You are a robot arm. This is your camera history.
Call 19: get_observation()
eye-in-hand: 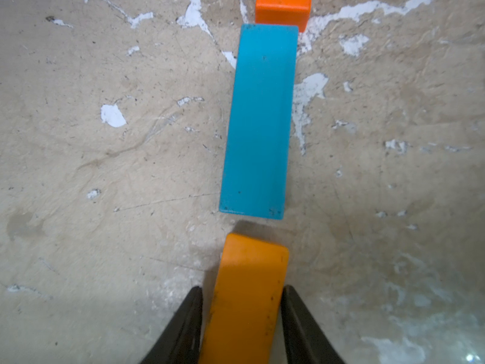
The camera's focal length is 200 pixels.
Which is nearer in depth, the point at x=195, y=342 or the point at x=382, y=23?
Should be the point at x=195, y=342.
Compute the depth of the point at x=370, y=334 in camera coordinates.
About 9.6 cm from the camera.
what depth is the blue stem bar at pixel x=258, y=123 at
Around 9.6 cm.
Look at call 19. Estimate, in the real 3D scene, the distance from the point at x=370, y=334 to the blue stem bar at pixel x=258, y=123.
That's roughly 10.6 cm.
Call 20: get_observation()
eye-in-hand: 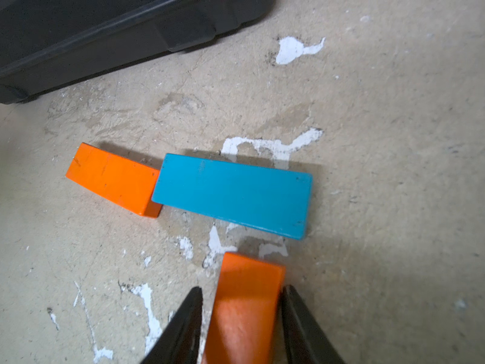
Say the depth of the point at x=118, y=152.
It's about 16.6 cm away.
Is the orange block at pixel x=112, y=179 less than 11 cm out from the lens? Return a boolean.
false
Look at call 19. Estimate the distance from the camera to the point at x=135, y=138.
I'd say 11.5 cm.
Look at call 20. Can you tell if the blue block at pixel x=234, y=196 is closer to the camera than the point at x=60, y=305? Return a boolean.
true
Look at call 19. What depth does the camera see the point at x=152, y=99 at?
Maybe 11.8 cm.
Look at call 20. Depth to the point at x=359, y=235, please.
9.6 cm from the camera.
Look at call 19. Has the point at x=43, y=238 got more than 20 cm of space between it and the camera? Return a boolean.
false
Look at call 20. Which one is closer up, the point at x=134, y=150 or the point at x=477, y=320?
The point at x=477, y=320, I think.
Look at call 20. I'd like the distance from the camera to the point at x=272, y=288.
Maybe 8.7 cm.
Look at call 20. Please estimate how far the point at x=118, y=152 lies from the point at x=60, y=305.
Just about 11.1 cm.
